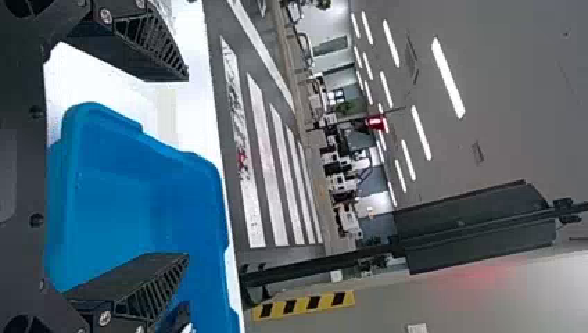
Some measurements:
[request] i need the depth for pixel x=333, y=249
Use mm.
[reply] Roughly 6845 mm.
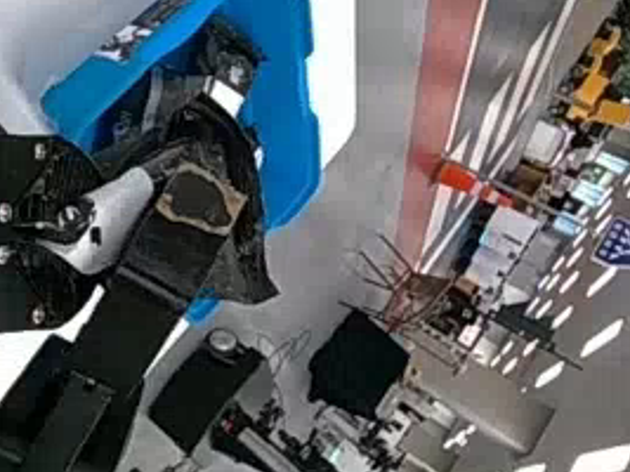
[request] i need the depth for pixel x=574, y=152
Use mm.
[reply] Roughly 9333 mm.
